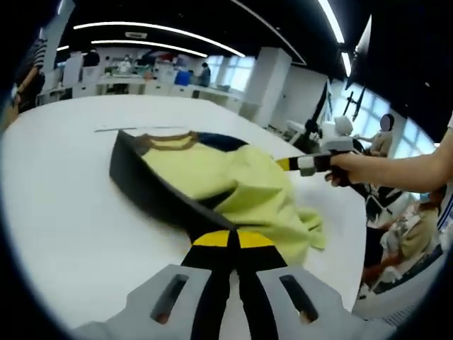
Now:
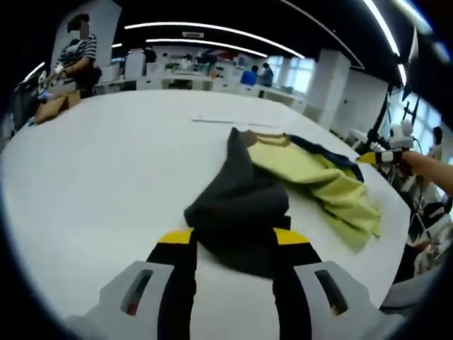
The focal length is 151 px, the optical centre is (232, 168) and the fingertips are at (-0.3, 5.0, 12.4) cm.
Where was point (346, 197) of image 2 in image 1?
[255, 214]
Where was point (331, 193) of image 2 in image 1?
[232, 210]
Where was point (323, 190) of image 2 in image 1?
[221, 208]
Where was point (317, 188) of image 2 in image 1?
[215, 205]
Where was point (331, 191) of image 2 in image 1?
[231, 208]
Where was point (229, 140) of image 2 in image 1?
[114, 150]
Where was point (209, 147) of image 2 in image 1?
[101, 158]
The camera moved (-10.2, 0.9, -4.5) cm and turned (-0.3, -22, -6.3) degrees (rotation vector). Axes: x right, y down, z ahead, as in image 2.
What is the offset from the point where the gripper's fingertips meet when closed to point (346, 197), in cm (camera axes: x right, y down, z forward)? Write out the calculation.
Same point in image 1: (255, 214)
Lens distortion: too large to triangulate
Estimated depth ≈ 18.1 cm
Right of the camera ≈ 17.7 cm
Down from the camera ≈ 4.6 cm
From the fingertips = (right, down, depth) - fingertips = (17.7, 4.6, 18.1) - (-0.3, 5.0, 12.4) = (18.0, -0.4, 5.7) cm
Is that point where the fingertips would close? no
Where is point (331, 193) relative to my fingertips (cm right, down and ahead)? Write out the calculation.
Same point in image 1: (232, 210)
Lens distortion: too large to triangulate
Estimated depth ≈ 20.0 cm
Right of the camera ≈ 15.8 cm
Down from the camera ≈ 4.0 cm
From the fingertips = (right, down, depth) - fingertips = (15.8, 4.0, 20.0) - (-0.3, 5.0, 12.4) = (16.1, -1.0, 7.6) cm
Is that point where the fingertips would close? no
